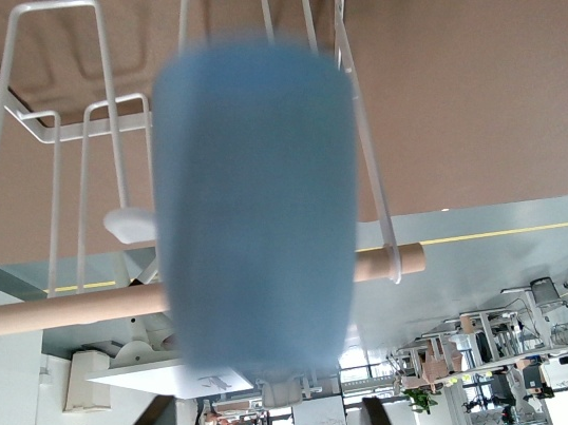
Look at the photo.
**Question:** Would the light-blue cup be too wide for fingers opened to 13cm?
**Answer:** No.

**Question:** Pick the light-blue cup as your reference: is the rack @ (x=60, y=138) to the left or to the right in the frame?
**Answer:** Left.

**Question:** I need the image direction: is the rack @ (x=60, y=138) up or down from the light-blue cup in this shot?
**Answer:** Up.

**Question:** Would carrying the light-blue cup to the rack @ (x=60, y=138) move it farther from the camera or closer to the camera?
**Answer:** Farther.

